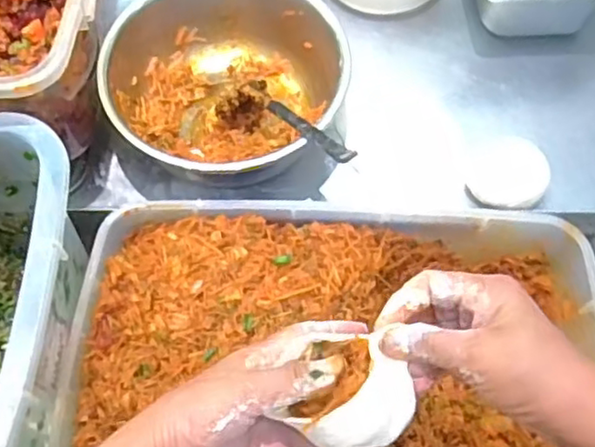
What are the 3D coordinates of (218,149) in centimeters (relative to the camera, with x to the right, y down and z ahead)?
(-8.0, -7.5, 65.8)

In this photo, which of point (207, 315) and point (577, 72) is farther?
point (577, 72)

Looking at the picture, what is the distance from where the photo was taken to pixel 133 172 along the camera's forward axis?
26.16 inches

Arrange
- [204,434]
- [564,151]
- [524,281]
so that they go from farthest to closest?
[564,151], [524,281], [204,434]

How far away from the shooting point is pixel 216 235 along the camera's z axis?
58.0 centimetres

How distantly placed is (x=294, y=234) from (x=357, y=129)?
0.15 m

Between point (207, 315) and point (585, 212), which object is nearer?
point (207, 315)

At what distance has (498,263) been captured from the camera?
62.7 cm

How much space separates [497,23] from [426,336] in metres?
0.46

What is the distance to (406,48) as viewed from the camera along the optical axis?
2.383 feet

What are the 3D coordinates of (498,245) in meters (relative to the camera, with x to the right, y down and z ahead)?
(0.178, 0.019, 0.607)

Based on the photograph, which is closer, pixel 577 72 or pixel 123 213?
pixel 123 213

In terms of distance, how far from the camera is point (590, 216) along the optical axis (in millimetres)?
668

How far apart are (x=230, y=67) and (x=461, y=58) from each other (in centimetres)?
25.0

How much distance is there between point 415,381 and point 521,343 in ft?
0.22

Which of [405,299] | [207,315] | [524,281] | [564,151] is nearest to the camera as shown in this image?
[405,299]

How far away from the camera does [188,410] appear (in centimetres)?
34.2

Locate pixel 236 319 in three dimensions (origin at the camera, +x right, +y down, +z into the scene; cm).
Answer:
(-5.0, 7.7, 53.5)

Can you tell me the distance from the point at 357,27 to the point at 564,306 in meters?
0.36

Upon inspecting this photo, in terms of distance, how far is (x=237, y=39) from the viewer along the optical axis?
28.21 inches

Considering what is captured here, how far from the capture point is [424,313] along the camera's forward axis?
398 mm

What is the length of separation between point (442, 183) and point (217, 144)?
0.23 meters

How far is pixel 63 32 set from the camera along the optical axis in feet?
1.66
